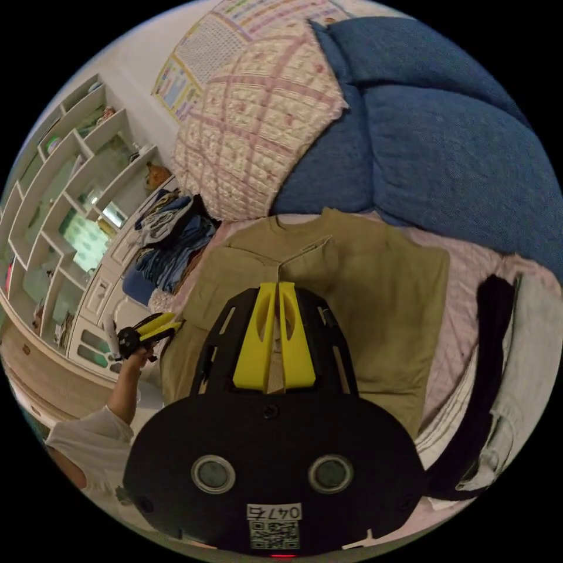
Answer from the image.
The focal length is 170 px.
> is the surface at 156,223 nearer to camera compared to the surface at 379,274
no
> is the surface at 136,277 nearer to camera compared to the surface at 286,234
no
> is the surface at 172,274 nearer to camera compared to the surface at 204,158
no
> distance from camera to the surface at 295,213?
30.0in
